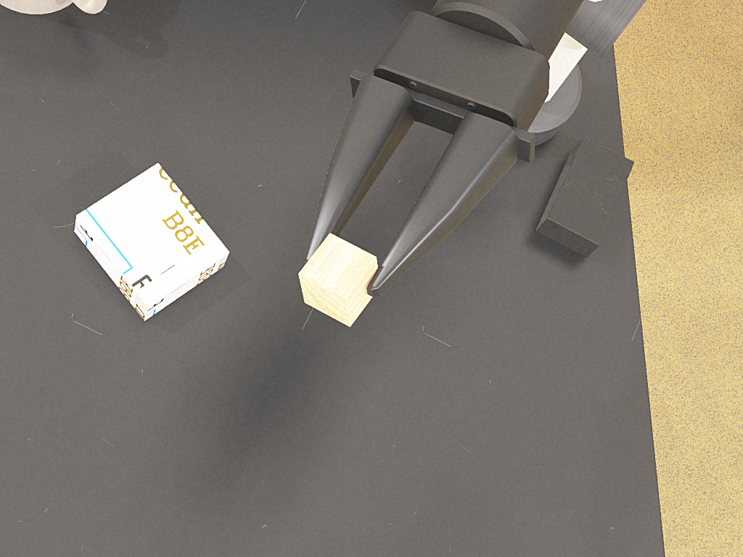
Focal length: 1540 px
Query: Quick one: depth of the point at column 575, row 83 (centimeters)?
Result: 117.8 cm
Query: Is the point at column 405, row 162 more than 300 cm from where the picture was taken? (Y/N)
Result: N
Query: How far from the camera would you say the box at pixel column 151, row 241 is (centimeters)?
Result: 106.0 cm
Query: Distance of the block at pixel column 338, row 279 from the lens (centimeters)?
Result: 75.2 cm
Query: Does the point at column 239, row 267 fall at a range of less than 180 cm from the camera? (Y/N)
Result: Y
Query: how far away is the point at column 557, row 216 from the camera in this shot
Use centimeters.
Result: 114.4 cm
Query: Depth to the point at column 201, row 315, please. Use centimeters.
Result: 108.4 cm
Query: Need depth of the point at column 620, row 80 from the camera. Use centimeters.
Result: 227.6 cm
